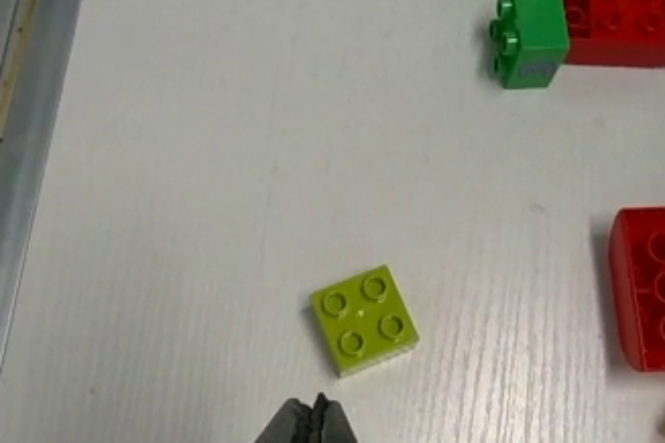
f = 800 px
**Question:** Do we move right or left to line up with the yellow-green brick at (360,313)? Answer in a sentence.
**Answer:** The yellow-green brick at (360,313) lies to the gripper's right.

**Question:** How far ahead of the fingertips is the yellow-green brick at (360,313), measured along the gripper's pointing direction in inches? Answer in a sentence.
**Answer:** Along the gripper's pointing direction, the yellow-green brick at (360,313) lies ahead of the fingertips by 4.3 inches.

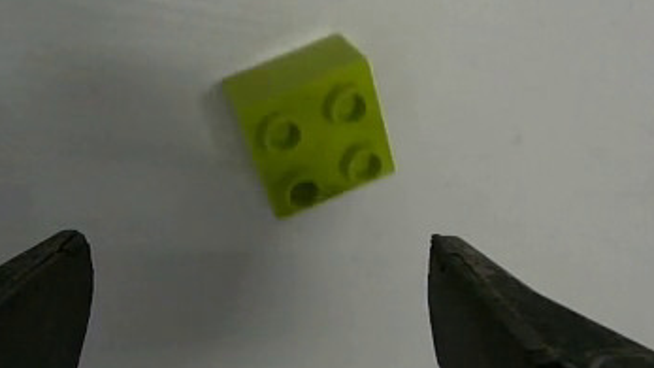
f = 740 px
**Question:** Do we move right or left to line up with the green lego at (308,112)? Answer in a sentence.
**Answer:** The green lego at (308,112) lies to the gripper's right.

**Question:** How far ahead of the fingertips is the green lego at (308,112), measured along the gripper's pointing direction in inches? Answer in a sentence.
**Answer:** Along the gripper's pointing direction, the green lego at (308,112) lies ahead of the fingertips by 1.3 inches.

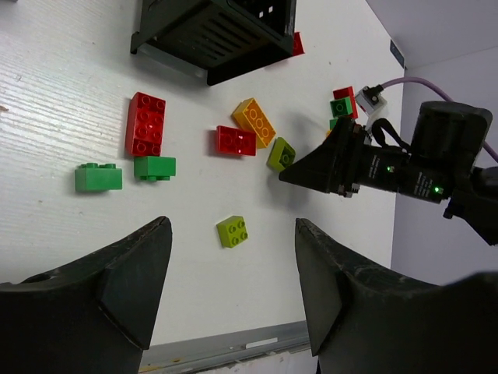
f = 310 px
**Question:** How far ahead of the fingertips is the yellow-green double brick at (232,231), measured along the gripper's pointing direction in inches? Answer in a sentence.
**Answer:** Along the gripper's pointing direction, the yellow-green double brick at (232,231) lies ahead of the fingertips by 4.8 inches.

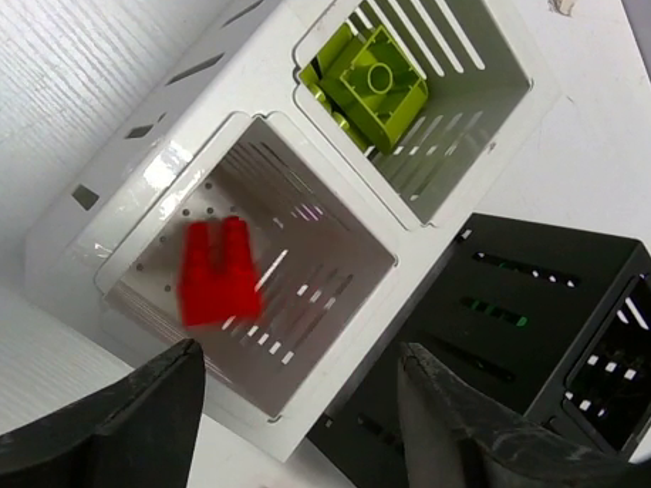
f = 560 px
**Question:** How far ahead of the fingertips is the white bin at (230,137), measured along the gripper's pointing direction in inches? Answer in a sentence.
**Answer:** Along the gripper's pointing direction, the white bin at (230,137) lies ahead of the fingertips by 2.4 inches.

